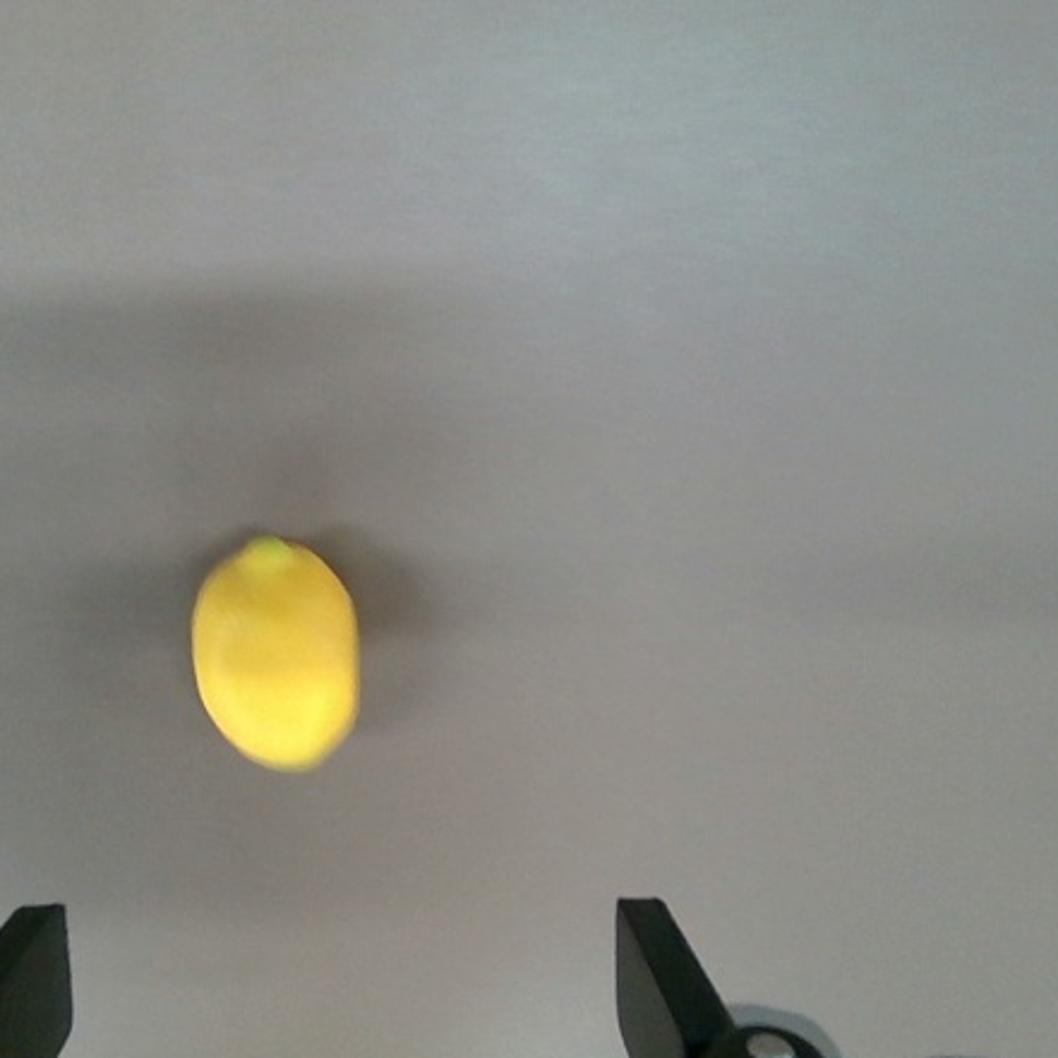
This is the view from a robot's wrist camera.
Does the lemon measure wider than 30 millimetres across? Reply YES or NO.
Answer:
YES
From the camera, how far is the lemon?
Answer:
roughly 330 millimetres
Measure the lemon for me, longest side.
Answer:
roughly 88 millimetres
